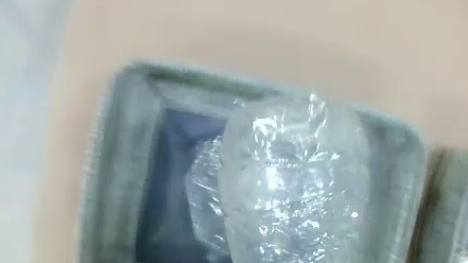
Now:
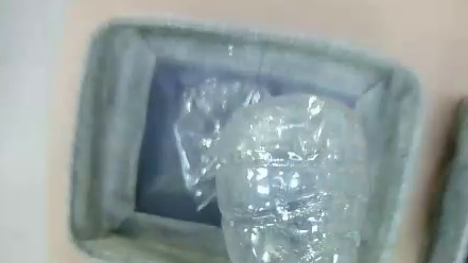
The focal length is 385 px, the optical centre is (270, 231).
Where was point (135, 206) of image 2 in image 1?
[135, 257]
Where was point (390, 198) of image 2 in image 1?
[386, 242]
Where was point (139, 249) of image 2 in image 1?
out of view
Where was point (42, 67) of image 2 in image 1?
out of view
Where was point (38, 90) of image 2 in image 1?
out of view
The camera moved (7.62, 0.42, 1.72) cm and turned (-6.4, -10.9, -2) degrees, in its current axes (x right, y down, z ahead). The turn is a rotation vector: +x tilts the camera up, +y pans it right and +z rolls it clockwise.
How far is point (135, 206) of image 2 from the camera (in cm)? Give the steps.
Same point in image 1: (135, 257)
Lens distortion: too large to triangulate
Depth by eye ≈ 39.4 cm
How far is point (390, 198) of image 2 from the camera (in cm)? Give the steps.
Same point in image 1: (386, 242)
Lens distortion: small
Without the rotation = (386, 242) rotated by (6.4, 10.9, 2) degrees = (473, 204)
Parallax in x = 473 - 390 = 83 px
Pixels from centre = 473 - 270 = 203 px
Depth = (focal length * move right - pixels from centre * move ahead) / parallax = (385 * 7.62 - 203 * 1.72) / 83 = (2933.7 - 349.16) / 83 = 2584.54 / 83 = 31.1 cm
